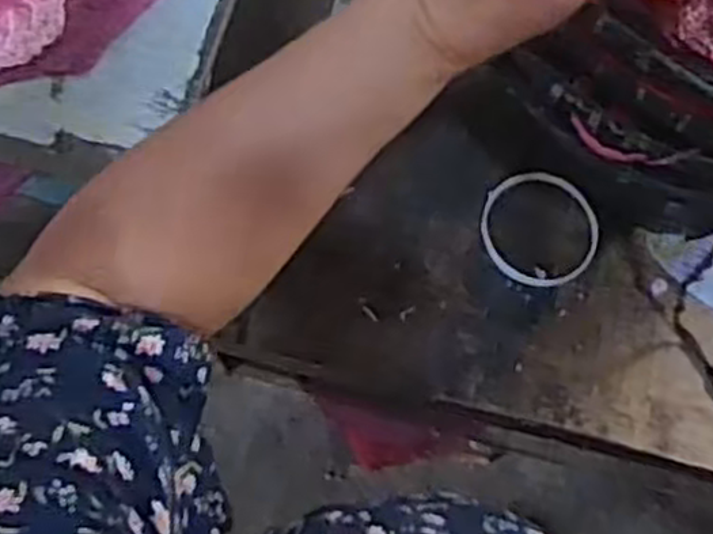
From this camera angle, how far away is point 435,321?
0.72 meters

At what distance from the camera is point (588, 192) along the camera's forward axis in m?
0.74

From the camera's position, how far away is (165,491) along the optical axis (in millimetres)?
331

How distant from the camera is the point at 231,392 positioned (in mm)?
1375

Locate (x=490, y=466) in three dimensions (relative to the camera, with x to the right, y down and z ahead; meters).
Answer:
(0.200, 0.291, 1.457)

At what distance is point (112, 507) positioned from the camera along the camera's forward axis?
12.18 inches

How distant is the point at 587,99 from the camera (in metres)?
0.51

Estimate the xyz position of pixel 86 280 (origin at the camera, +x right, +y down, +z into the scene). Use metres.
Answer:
(-0.100, 0.004, 0.372)

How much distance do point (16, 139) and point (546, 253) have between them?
0.39m

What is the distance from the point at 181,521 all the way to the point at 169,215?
0.360 feet

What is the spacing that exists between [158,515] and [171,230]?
0.10m

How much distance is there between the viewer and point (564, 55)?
49.8 cm

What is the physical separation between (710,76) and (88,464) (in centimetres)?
31.8

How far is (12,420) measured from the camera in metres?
0.32

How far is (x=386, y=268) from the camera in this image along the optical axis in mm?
727

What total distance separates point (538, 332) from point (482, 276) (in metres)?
0.06

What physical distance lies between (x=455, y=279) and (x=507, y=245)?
4.9cm

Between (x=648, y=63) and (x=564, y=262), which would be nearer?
(x=648, y=63)

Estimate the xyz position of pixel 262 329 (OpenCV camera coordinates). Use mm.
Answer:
(-67, 44, 728)
